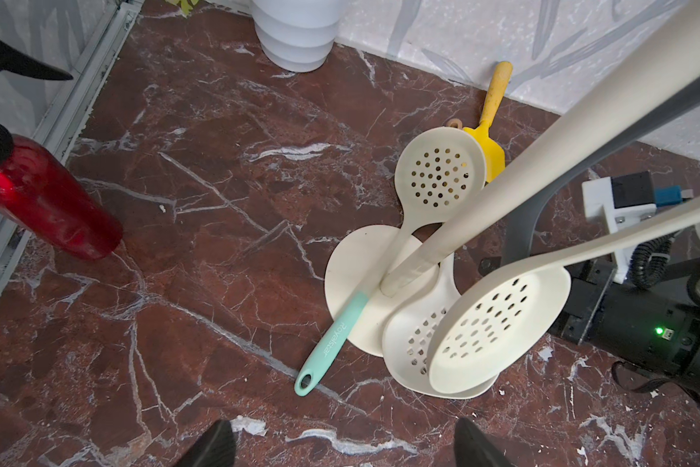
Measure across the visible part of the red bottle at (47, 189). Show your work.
Physical span ≈ 4.7 cm
Edge pixels: (25, 226), (62, 166)
Span in pixels = √((62 − 25)² + (226 − 166)²) = 70 px
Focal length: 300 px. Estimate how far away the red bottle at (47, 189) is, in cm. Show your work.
Depth = focal length × physical span ÷ span in pixels = 300 × 4.7 ÷ 70 = 20.1 cm
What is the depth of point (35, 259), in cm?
26.6
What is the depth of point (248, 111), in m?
0.361
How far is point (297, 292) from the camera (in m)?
0.310
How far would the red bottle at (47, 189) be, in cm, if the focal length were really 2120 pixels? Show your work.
Depth = focal length × physical span ÷ span in pixels = 2120 × 4.7 ÷ 70 = 142.3 cm
